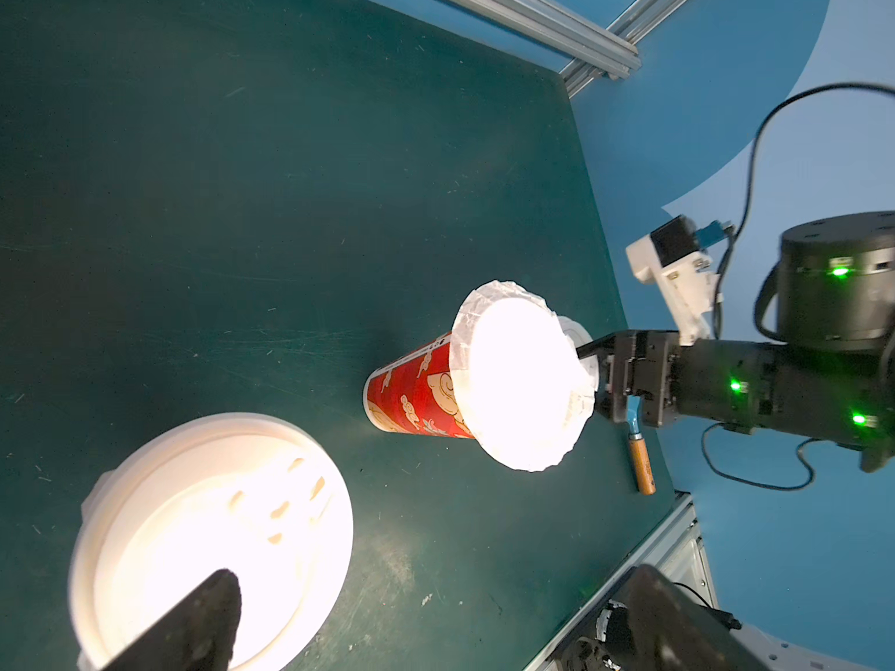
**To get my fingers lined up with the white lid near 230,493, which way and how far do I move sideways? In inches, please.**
3 in left

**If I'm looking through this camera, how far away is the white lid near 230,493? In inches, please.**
5 in

